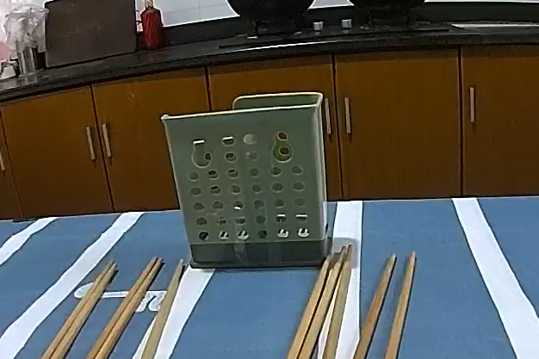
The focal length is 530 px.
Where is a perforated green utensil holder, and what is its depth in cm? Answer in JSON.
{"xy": [247, 166], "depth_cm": 43.8}
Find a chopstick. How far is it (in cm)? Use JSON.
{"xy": [399, 313], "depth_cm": 37.8}
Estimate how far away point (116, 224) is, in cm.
59.9
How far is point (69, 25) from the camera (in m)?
1.929
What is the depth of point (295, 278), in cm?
45.0
